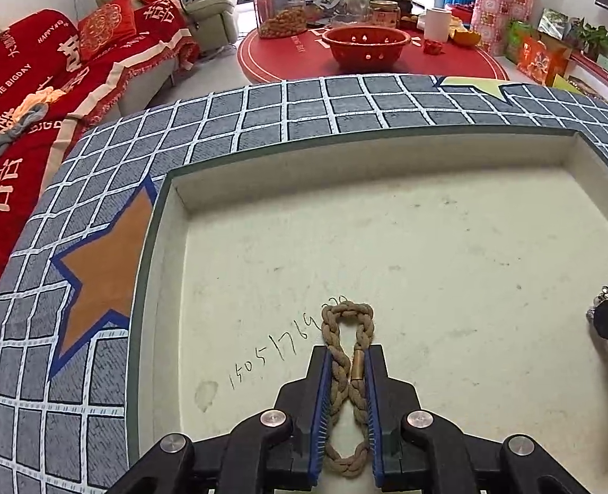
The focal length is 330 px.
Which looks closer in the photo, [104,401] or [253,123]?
[104,401]

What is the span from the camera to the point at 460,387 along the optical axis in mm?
112

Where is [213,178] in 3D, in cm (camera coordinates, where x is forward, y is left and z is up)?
(18.0, 5.2, 3.9)

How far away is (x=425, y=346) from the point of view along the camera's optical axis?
4.96 inches

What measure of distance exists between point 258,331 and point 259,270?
1.31 inches

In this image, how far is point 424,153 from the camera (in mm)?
182

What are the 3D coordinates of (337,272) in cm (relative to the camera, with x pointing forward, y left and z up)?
(15.5, -1.6, -1.2)

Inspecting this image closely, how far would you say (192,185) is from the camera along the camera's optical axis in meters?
0.181

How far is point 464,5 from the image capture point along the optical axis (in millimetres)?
1870

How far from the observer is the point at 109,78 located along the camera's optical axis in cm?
99.7

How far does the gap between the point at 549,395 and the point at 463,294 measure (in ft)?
0.210

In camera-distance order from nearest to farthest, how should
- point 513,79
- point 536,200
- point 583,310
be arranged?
point 583,310
point 536,200
point 513,79

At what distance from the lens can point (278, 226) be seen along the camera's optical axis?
179 millimetres

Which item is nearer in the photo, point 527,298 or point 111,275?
point 527,298

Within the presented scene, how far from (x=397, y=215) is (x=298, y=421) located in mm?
127

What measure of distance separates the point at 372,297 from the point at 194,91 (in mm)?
1957

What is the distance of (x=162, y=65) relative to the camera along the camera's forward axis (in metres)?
1.464

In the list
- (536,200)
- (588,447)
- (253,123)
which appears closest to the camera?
(588,447)

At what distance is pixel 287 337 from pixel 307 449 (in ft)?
0.240

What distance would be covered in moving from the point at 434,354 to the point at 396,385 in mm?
45

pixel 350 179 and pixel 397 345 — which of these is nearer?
pixel 397 345

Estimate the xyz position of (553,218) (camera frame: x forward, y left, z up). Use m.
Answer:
(0.161, -0.154, 0.021)

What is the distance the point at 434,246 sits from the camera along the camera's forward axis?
0.516 feet
